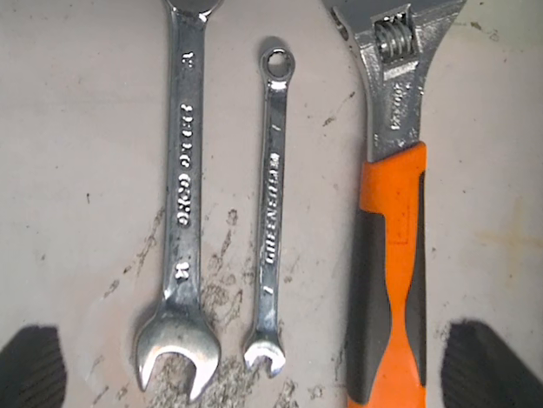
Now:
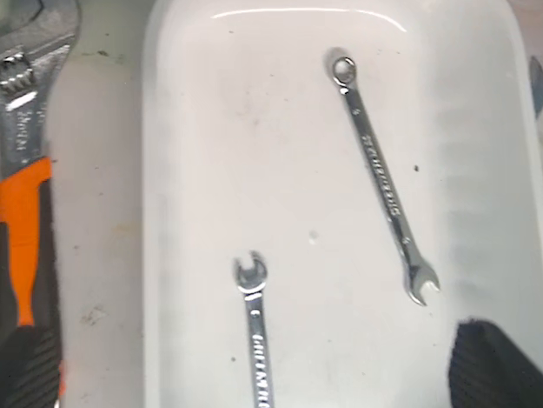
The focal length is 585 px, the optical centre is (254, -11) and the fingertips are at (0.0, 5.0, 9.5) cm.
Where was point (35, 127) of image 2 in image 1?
[413, 105]
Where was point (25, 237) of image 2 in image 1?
[402, 235]
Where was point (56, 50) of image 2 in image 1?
[443, 17]
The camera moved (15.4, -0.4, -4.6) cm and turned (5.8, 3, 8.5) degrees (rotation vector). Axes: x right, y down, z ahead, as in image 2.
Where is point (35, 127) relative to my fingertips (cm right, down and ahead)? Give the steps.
Same point in image 1: (413, 105)
Lens distortion: small
Without the rotation = (413, 105) rotated by (-5.8, -3, -8.5) degrees = (404, 143)
Shift in x = 404 - 35 = 369 px
Pixels from centre = 404 - 254 = 150 px
Depth = (focal length × move right - pixels from centre × move ahead) / shift = (585 × 15.4 - 150 × (-4.6)) / 369 = (9009 - (-690)) / 369 = 9699 / 369 = 26.3 cm
Right of the camera ≈ -9.8 cm
Down from the camera ≈ 5.8 cm
Offset = (right, down, depth) - fingertips = (-9.8, 5.8, 26.3) - (0.0, 5.0, 9.5) = (-9.8, 0.8, 16.8) cm
Between the fingers? no
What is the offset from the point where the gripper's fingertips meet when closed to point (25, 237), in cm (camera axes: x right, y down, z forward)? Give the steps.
Same point in image 1: (402, 235)
Lens distortion: small
Without the rotation = (402, 235) rotated by (-5.8, -3, -8.5) degrees = (416, 280)
Shift in x = 416 - 25 = 391 px
Pixels from centre = 416 - 254 = 162 px
Depth = (focal length × move right - pixels from centre × move ahead) / shift = (585 × 15.4 - 162 × (-4.6)) / 391 = (9009 - (-745.2)) / 391 = 9754.2 / 391 = 24.9 cm
Right of the camera ≈ -9.8 cm
Down from the camera ≈ 9.9 cm
Offset = (right, down, depth) - fingertips = (-9.8, 9.9, 24.9) - (0.0, 5.0, 9.5) = (-9.8, 4.9, 15.4) cm
Between the fingers? no
